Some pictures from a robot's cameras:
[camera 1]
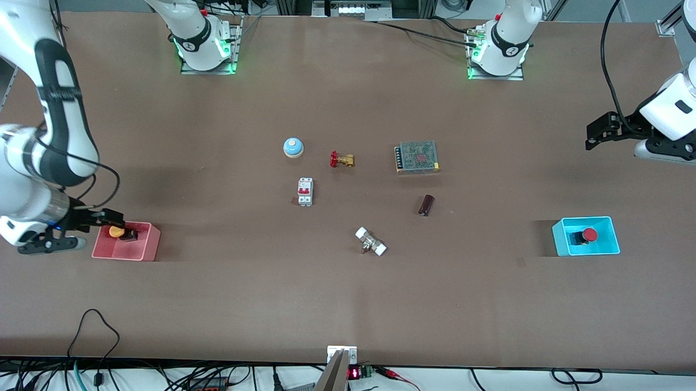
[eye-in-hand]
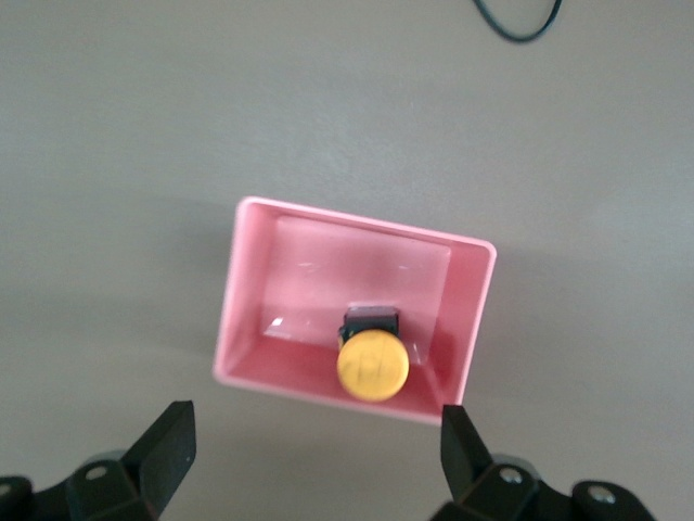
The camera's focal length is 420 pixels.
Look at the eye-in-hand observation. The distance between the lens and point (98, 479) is 0.103m.
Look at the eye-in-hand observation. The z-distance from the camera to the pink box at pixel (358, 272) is 0.301m.
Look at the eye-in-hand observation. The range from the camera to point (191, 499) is 0.327m.
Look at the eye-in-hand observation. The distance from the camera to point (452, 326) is 0.269m.
